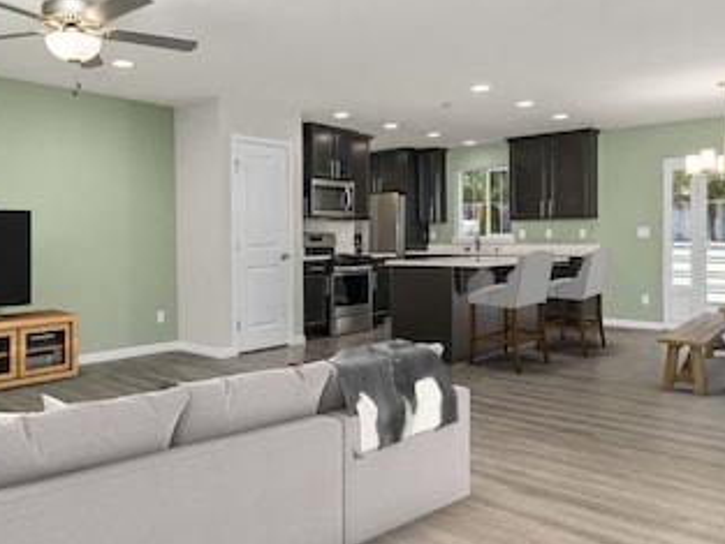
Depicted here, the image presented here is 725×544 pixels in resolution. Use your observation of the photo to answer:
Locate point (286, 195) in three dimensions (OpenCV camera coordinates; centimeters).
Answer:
(-86, -83, 703)

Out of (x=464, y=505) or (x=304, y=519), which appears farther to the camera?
(x=464, y=505)

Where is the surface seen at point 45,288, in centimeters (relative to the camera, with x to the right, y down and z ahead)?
(-285, 15, 552)

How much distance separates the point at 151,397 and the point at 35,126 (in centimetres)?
444

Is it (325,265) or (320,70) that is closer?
(320,70)

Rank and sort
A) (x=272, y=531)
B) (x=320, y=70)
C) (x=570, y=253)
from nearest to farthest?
(x=272, y=531)
(x=320, y=70)
(x=570, y=253)

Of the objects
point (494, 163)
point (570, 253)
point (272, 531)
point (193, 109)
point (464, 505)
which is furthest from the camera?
point (494, 163)

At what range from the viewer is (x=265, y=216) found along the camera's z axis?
6.78 meters

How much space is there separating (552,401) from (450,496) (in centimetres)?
217

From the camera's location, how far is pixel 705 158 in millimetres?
6654

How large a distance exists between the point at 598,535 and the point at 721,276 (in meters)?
6.50

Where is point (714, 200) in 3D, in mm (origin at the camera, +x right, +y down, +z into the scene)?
(3996, -846, 8331)

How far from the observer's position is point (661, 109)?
7558 mm

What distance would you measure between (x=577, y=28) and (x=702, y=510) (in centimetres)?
296

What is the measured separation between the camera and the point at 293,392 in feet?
7.67

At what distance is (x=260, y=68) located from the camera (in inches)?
205

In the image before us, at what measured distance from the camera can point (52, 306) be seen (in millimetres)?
5586

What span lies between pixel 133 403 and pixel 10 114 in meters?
4.42

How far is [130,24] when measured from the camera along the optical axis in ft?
13.0

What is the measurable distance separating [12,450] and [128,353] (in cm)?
484

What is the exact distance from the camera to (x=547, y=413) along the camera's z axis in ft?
15.1

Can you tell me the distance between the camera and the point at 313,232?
7819 mm

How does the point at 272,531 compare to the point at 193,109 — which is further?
the point at 193,109
